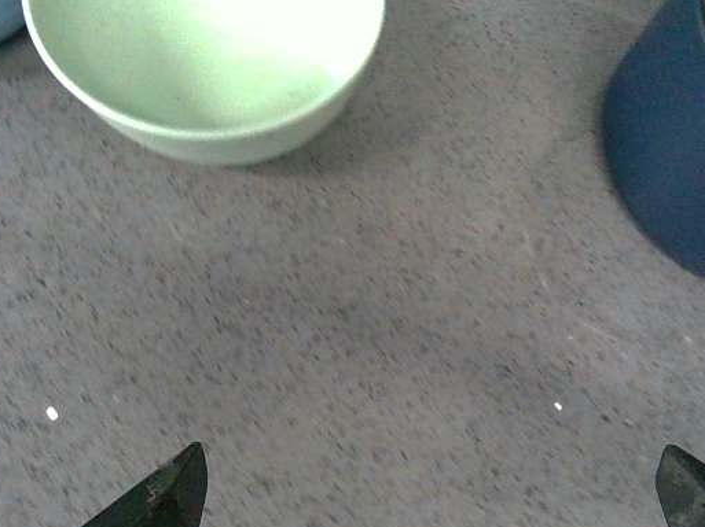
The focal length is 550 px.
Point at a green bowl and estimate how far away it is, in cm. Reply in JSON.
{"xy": [232, 81], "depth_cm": 26.4}
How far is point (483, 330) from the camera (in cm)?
24.9
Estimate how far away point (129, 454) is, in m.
0.220
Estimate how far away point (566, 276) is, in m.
0.259
